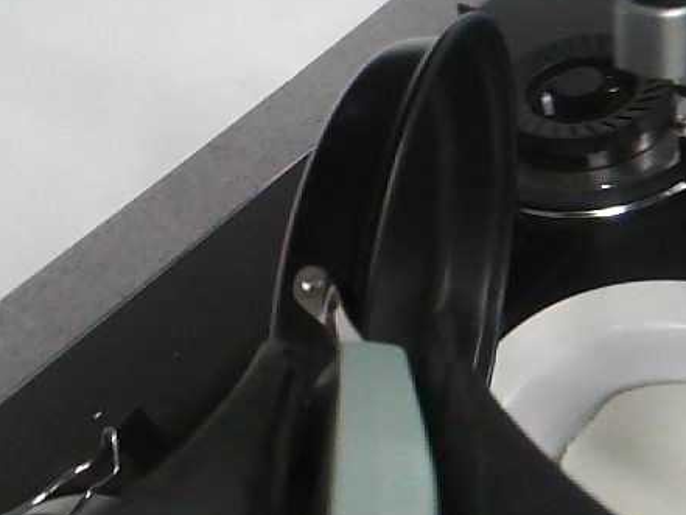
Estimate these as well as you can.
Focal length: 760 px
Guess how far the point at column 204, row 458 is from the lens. Maybe 87 mm.
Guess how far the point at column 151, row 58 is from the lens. Maybe 568 mm.
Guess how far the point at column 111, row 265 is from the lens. Maybe 582 mm.
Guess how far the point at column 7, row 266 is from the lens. Maybe 569 mm.
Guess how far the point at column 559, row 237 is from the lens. Maybe 444 mm.
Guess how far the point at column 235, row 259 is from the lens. Maybe 536 mm.
